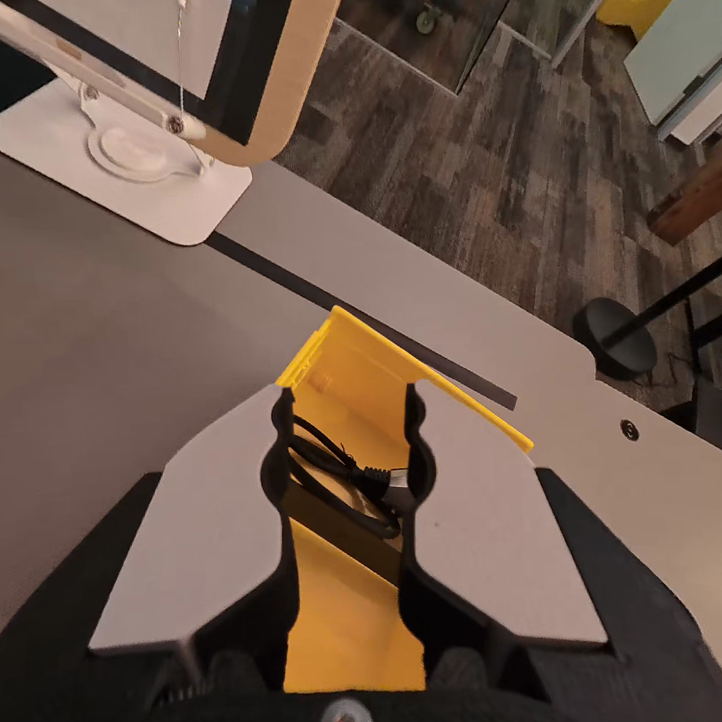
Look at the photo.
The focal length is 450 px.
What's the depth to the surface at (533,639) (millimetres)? 59 millimetres from the camera.
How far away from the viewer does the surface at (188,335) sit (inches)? About 17.0 inches.
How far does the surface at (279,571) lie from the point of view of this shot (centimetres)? The depth is 6.9 centimetres.
